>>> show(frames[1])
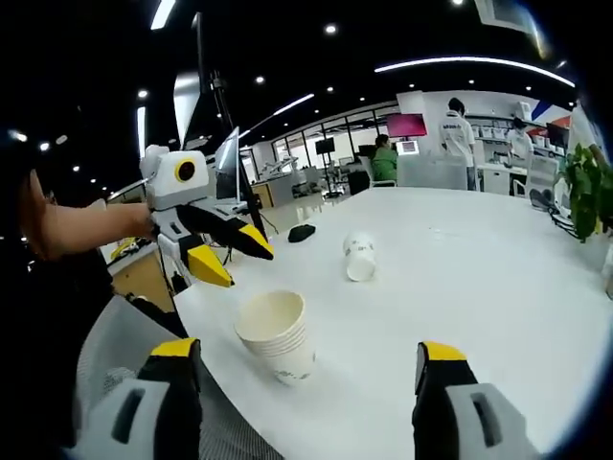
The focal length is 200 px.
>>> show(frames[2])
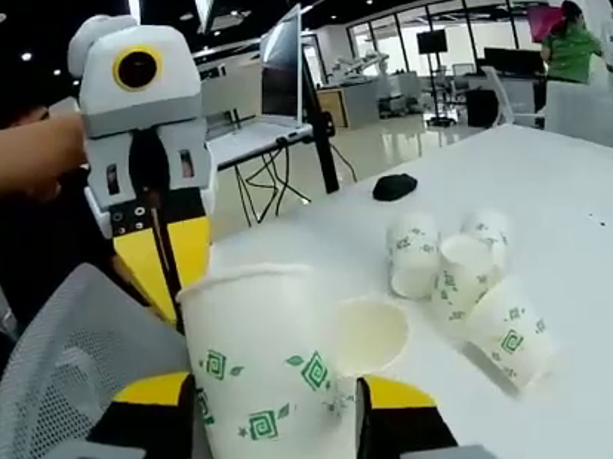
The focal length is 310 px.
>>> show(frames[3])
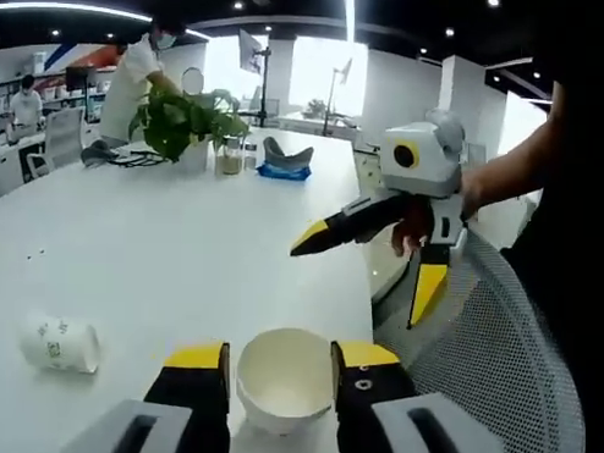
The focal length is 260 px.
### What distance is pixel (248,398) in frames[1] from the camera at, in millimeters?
approximately 194 millimetres

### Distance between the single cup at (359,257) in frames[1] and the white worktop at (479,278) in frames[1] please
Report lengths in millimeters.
approximately 249 millimetres

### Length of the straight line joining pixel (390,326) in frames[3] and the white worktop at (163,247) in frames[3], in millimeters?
approximately 405 millimetres

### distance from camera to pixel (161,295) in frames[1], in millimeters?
approximately 1447 millimetres

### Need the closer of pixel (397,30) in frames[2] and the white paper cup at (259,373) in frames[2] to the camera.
the white paper cup at (259,373) in frames[2]

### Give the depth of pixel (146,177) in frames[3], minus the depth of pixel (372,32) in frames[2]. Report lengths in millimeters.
-4173 millimetres

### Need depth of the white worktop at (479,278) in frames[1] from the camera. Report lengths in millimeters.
approximately 275 millimetres

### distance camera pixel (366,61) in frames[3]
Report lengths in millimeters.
approximately 4639 millimetres

